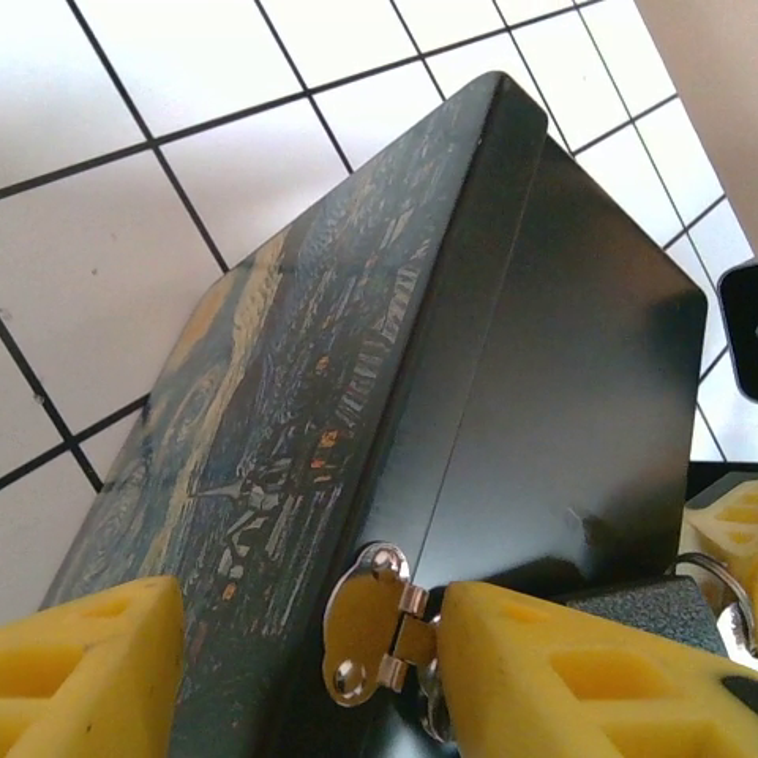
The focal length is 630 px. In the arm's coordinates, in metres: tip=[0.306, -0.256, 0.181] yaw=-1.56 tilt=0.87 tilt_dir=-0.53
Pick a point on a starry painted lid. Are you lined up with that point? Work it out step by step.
Starry painted lid: pixel (278, 411)
Going straight down, the gripper lands at: (298, 607)
Gap right in the picture ≈ 0.016 m (as if seen from straight overhead; perspective puts the point's pixel left of the landing spot)
Gap up in the picture ≈ 0.040 m
Picture right, in the arm's axes = (cos(yaw), sin(yaw)) = (cos(-1.56), sin(-1.56)) = (0.011, -1.000)
Picture up, in the arm's axes = (-sin(yaw), cos(yaw)) = (1.000, 0.011)
Move = gap right · picture right + gap up · picture up = 0.016 · (0.011, -1.000) + 0.040 · (1.000, 0.011) = (0.040, -0.016) m
Target = tip + move = (0.306, -0.256) + (0.040, -0.016) = (0.346, -0.272) m
Length of the move = √(0.040² + (-0.016)²) = 0.043 m
Lined up (within 0.02 m)? 0.043 ≥ 0.02, so no
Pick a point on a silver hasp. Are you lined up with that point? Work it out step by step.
Silver hasp: pixel (370, 624)
Going straight down, the gripper lands at: (298, 607)
Gap right in the picture ≈ 0.010 m
Gap up in the picture ≈ -0.003 m
Picture right, in the arm's axes = (cos(yaw), sin(yaw)) = (cos(-1.56), sin(-1.56)) = (0.011, -1.000)
Picture up, in the arm's axes = (-sin(yaw), cos(yaw)) = (1.000, 0.011)
Move = gap right · picture right + gap up · picture up = 0.010 · (0.011, -1.000) + (-0.003) · (1.000, 0.011) = (-0.003, -0.010) m
Target = tip + move = (0.306, -0.256) + (-0.003, -0.010) = (0.303, -0.266) m
Length of the move = √((-0.003)² + (-0.010)²) = 0.010 m
Lined up (within 0.02 m)? 0.010 < 0.02, so yes
